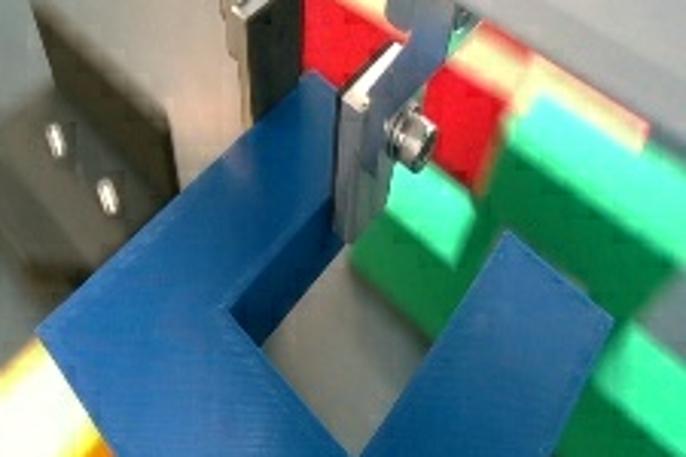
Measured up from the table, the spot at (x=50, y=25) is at 2 inches.
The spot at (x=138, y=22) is 0 inches above the table.
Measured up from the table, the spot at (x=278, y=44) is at 5 inches.
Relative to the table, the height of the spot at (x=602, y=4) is 7 inches.
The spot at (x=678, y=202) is 4 inches above the table.
